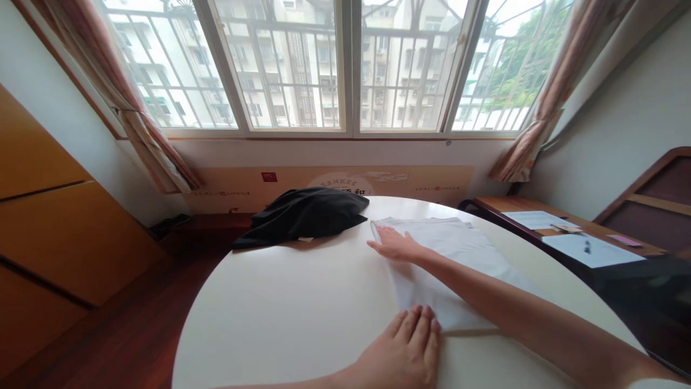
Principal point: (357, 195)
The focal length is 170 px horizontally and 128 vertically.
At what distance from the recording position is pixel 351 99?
3.751ft

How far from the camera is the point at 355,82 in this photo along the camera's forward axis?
3.582ft

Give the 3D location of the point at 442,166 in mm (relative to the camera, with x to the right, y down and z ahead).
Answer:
(737, -333, 1501)

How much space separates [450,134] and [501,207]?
0.80m

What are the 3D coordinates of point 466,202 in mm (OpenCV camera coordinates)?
(897, 78, 1419)

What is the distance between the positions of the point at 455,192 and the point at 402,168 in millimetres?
654

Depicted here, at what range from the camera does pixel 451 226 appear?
523 mm

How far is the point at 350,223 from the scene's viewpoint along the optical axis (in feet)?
1.74

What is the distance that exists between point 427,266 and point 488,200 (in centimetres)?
138.0

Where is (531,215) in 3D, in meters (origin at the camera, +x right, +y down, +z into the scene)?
(1.089, 0.170, 1.084)

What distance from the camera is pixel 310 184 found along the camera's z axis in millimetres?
1420

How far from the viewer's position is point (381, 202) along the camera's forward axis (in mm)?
760

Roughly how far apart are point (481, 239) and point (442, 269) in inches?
10.77

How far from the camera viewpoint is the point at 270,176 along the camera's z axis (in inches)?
53.22

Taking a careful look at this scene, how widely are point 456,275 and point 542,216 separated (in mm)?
1273

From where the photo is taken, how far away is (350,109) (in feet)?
3.85

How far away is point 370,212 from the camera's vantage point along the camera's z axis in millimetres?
648

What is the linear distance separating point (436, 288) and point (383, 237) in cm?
16.2
